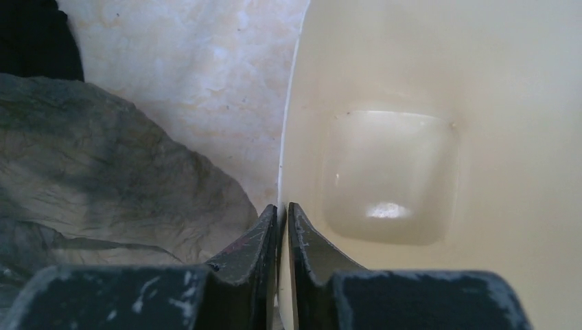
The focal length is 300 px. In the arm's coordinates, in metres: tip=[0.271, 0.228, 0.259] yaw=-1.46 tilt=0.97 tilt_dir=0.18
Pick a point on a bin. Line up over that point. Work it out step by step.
Bin: at (412, 137)
Going straight down, the gripper lands at: (306, 200)
Offset right in the image ≈ 0.132 m
Offset up in the image ≈ 0.077 m
Image right, in the arm's axes = (cos(yaw), sin(yaw)) = (cos(-1.46), sin(-1.46)) = (0.111, -0.994)
Image up, in the arm's axes = (-sin(yaw), cos(yaw)) = (0.994, 0.111)
Move = offset right × image right + offset up × image up = 0.132 × (0.111, -0.994) + 0.077 × (0.994, 0.111) = (0.091, -0.123) m
Target = tip + move = (0.271, 0.228) + (0.091, -0.123) = (0.362, 0.105) m
Distance to move = √(0.091² + (-0.123)²) = 0.153 m
Lined up already (within 0.02 m)? 0.153 ≥ 0.02, so no
